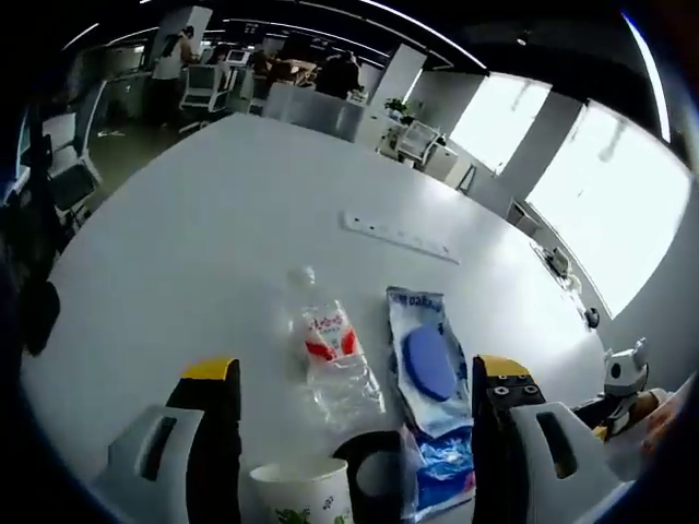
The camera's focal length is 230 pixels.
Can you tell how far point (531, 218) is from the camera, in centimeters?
About 187.1 cm from the camera.
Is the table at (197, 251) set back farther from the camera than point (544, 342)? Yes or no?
No.
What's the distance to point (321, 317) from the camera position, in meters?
About 0.201 m.
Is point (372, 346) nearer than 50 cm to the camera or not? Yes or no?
Yes.
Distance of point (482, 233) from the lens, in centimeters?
Estimated at 75.8 cm.
